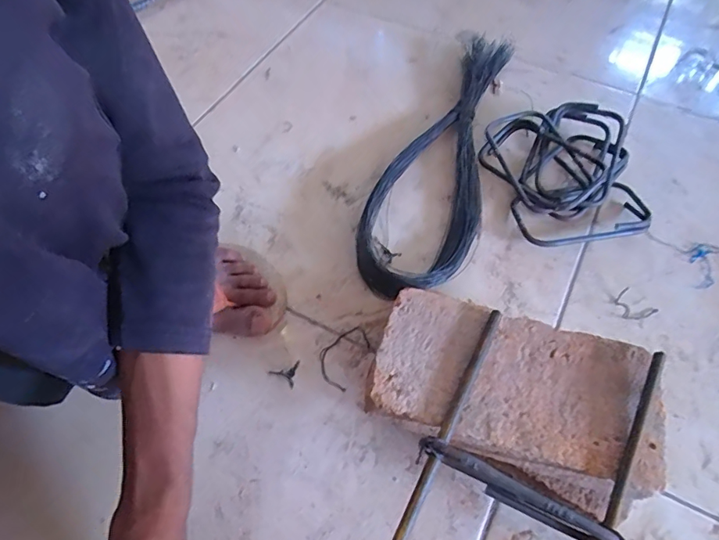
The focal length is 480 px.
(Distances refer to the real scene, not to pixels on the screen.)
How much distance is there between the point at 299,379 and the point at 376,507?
128 mm

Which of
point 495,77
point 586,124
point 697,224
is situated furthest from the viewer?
point 495,77

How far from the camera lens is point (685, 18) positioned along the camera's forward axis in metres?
0.985

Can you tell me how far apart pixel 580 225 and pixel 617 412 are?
26.4cm

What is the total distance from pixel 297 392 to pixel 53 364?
8.63 inches

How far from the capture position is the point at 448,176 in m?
0.570

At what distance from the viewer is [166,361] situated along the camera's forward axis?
0.323 meters

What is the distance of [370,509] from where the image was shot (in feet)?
1.292

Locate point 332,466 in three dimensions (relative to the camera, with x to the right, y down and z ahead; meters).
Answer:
(-0.023, 0.167, 0.412)

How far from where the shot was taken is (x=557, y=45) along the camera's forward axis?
66.2 cm

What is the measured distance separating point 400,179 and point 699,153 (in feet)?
1.222

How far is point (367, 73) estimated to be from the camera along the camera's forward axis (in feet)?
2.139

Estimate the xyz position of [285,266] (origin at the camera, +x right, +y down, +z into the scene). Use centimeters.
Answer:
(-7.8, -0.4, 51.6)

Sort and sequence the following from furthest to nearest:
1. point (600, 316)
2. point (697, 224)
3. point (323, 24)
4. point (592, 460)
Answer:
point (323, 24) > point (697, 224) > point (600, 316) > point (592, 460)

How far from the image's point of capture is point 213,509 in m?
0.398

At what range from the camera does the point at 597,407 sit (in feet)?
1.085

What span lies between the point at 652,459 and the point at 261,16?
0.740m

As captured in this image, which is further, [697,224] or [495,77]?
[495,77]

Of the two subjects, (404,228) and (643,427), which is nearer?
(643,427)

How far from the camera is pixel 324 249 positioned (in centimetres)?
52.7

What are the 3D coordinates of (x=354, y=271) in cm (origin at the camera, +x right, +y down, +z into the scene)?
(-0.5, 0.1, 51.3)

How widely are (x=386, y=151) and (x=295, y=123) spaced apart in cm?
13.1

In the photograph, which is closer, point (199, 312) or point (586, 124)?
point (199, 312)
